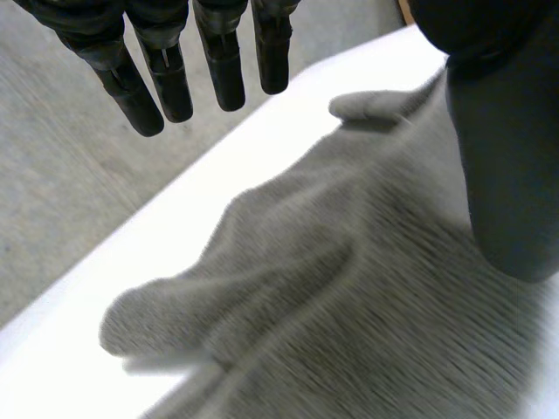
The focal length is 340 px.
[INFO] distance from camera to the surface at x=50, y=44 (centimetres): 62.7
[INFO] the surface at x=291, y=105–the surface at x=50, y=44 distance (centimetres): 48.9
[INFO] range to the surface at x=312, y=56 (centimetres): 102.8
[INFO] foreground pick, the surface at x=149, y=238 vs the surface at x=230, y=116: surface at x=149, y=238
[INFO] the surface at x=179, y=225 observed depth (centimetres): 57.3
